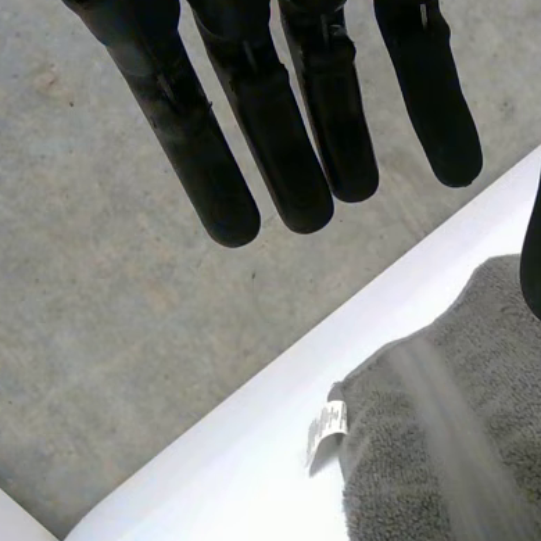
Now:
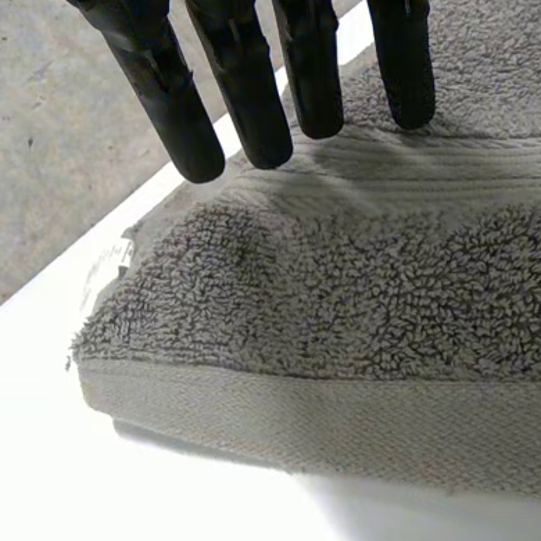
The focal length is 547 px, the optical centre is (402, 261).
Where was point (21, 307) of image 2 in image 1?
[236, 419]
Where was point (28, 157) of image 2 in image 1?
[250, 288]
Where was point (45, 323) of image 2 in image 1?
[261, 447]
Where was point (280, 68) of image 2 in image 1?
[455, 214]
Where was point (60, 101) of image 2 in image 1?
[279, 244]
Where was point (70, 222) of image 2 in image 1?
[273, 341]
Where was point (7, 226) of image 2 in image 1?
[228, 343]
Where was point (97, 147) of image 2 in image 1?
[301, 281]
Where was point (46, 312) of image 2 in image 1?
[260, 434]
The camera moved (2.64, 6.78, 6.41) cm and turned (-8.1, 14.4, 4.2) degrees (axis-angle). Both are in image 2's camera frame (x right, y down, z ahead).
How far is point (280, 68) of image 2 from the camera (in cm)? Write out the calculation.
Match in image 1: (455, 214)
Lens distortion: small
With the camera's turn undone = (455, 214) rotated by (8.1, -14.4, -4.2) degrees = (310, 135)
Parallax in y = 135 − 68 = 67 px
Pixels from centre = 135 − 261 = -126 px
Depth = (focal length × move down − pixels from centre × move ahead) ÷ parallax = (547 × 6.78 − (-126) × 6.41) ÷ 67 = (3708.66 − (-807.66)) ÷ 67 = 4516.32 ÷ 67 = 67.4 cm
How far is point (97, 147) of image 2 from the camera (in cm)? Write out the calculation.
Match in image 1: (301, 281)
Lens distortion: small
With the camera's turn undone = (301, 281) rotated by (8.1, -14.4, -4.2) degrees = (147, 215)
Parallax in y = 215 − 147 = 68 px
Pixels from centre = 215 − 261 = -46 px
Depth = (focal length × move down − pixels from centre × move ahead) ÷ parallax = (547 × 6.78 − (-46) × 6.41) ÷ 68 = (3708.66 − (-294.86)) ÷ 68 = 4003.52 ÷ 68 = 58.9 cm
